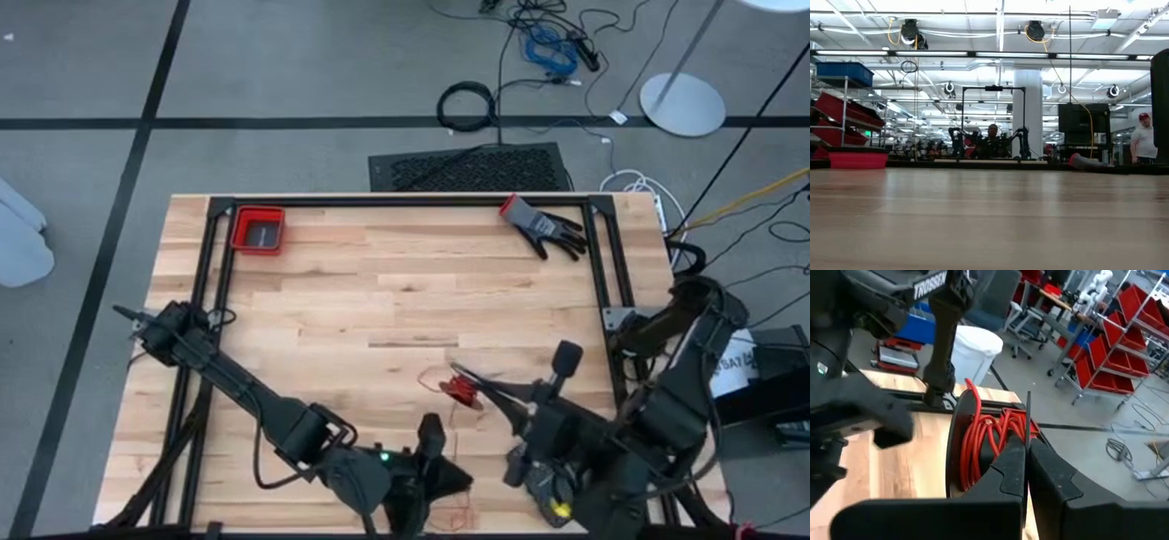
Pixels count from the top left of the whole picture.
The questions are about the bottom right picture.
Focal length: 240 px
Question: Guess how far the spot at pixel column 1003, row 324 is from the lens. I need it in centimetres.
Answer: 291.7

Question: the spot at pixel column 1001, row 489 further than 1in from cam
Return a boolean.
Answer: True

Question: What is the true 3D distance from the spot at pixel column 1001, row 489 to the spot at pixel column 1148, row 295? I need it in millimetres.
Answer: 3464

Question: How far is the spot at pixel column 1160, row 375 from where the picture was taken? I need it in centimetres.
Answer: 537.3

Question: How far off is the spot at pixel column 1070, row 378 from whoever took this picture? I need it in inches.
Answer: 138.9

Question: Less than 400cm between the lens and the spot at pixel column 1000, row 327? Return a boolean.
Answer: True

